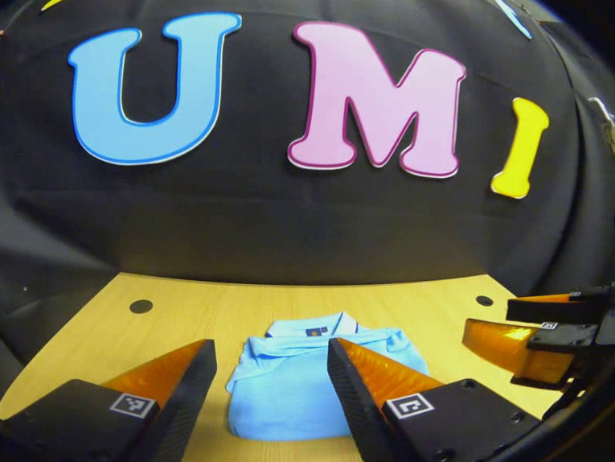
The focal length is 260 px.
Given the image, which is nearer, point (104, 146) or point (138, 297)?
point (104, 146)

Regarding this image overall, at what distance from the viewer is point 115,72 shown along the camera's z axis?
0.26 m

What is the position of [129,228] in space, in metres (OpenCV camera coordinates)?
(-0.351, -0.003, 0.424)

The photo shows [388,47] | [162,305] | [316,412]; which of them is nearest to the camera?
[316,412]

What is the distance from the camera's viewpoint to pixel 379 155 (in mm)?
424

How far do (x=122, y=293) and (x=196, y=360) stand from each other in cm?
51.0

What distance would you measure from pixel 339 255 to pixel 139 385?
480 millimetres

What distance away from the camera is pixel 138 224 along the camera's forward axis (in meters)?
0.42

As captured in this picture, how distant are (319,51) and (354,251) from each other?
437 mm

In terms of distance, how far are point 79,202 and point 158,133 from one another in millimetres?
250

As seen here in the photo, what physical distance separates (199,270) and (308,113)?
41.7cm

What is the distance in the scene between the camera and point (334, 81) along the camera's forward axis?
0.35m

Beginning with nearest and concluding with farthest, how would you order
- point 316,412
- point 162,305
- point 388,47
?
point 316,412
point 388,47
point 162,305

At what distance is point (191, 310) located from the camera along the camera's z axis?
1.484ft

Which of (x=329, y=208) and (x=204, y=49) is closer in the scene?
(x=204, y=49)

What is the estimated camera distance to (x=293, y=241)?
1.633ft

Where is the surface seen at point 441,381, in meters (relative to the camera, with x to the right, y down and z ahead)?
(0.227, 0.270, 0.306)

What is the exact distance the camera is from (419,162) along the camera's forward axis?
439 millimetres

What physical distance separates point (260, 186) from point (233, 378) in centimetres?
35.9

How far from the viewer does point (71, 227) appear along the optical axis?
386mm

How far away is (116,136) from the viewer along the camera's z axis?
0.32 m

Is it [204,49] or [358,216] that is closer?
[204,49]

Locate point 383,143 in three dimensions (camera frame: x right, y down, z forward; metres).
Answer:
(0.136, -0.170, 0.413)
